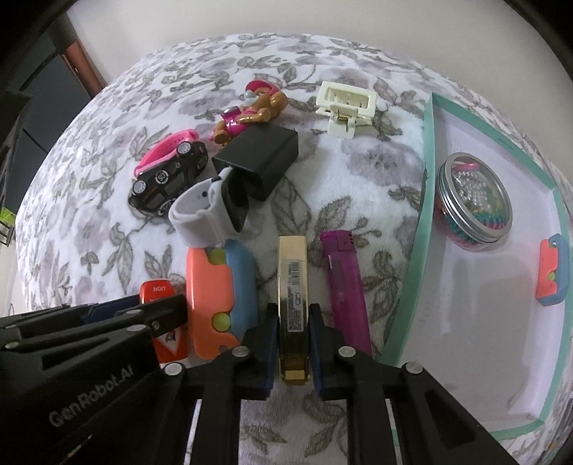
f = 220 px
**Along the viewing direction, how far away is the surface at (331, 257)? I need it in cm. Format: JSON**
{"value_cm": 12.6}

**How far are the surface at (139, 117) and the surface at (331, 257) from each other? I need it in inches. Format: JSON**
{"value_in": 12.6}

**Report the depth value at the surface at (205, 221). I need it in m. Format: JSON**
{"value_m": 0.104}

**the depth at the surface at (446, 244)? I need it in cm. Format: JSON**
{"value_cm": 12.9}

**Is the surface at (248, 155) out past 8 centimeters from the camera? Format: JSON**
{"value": true}

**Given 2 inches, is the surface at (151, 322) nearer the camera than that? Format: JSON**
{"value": false}

